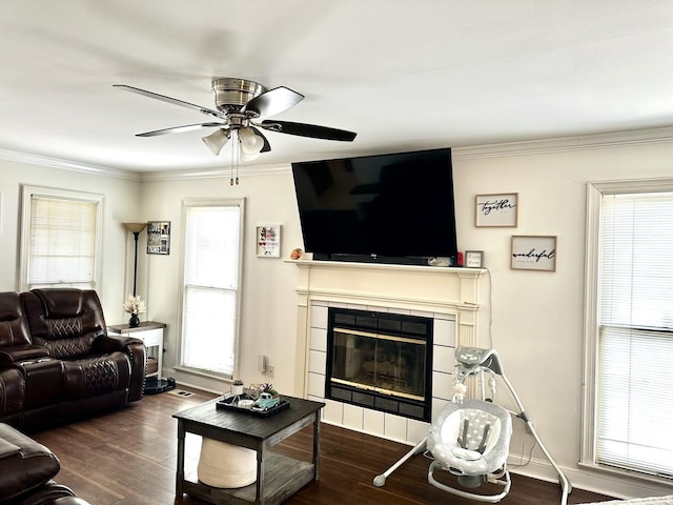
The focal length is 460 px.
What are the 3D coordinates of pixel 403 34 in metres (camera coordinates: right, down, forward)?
(0.26, -0.85, 1.81)

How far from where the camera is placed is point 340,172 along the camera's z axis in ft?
13.0

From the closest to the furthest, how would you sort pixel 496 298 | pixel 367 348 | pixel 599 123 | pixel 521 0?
pixel 521 0, pixel 599 123, pixel 496 298, pixel 367 348

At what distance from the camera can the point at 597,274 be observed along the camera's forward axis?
319cm

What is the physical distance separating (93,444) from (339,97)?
3.25 m

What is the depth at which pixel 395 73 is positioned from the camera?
2219 mm

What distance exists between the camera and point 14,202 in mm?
4621

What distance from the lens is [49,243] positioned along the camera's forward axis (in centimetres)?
495

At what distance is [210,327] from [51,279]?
5.77 feet

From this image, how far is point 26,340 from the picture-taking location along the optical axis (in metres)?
4.22

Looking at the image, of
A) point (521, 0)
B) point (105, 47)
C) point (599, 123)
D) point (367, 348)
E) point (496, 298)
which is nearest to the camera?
point (521, 0)

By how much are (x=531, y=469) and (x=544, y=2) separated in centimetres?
316

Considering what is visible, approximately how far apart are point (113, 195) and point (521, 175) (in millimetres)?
4528

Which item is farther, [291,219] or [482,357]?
[291,219]

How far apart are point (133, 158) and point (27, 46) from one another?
2.76 metres

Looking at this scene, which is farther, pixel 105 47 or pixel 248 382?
pixel 248 382

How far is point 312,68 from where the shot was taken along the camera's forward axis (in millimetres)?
2188

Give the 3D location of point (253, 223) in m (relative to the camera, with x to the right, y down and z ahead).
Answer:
(-0.88, -0.31, 4.92)

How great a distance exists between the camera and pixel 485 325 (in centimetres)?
363

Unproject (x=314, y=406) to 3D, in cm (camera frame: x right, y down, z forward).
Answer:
(-15, 107, 321)

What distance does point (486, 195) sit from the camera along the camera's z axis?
363 centimetres

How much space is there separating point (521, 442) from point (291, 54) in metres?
3.13

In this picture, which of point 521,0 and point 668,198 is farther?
point 668,198
